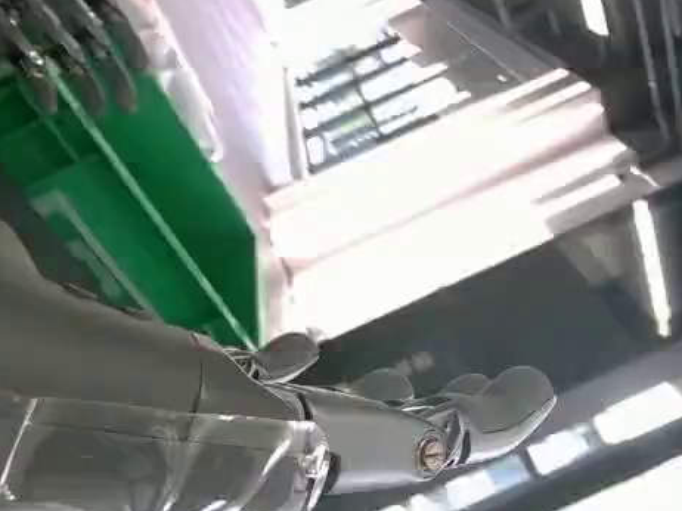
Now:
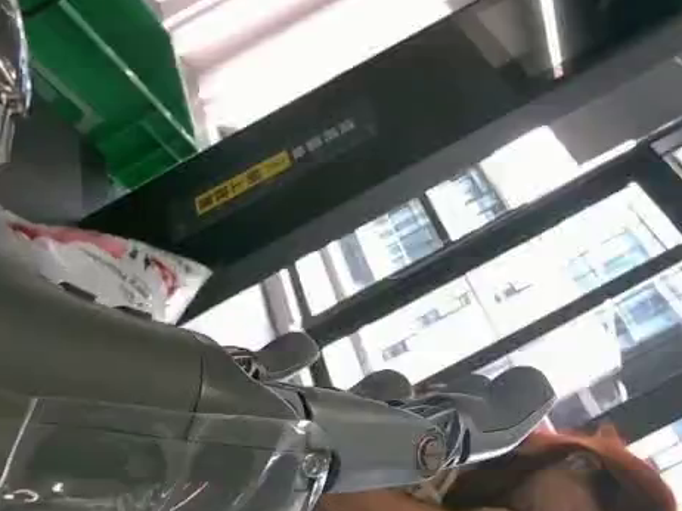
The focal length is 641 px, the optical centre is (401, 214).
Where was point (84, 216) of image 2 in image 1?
hidden
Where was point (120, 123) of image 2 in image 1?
[182, 323]
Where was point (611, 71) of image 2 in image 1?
out of view
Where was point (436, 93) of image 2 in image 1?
[530, 327]
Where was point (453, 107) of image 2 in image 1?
[552, 346]
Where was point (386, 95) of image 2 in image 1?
[470, 323]
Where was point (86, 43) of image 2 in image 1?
[160, 239]
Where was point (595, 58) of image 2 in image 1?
out of view
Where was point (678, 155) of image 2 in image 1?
out of view
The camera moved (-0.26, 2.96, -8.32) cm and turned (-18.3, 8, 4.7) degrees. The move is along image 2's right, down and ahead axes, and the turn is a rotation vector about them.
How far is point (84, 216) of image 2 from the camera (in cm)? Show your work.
Same point in image 1: hidden, so can't triangulate
Estimated depth ≈ 61.5 cm
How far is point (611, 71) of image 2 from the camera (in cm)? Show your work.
Same point in image 1: out of view, so can't triangulate
Estimated depth ≈ 50.1 cm
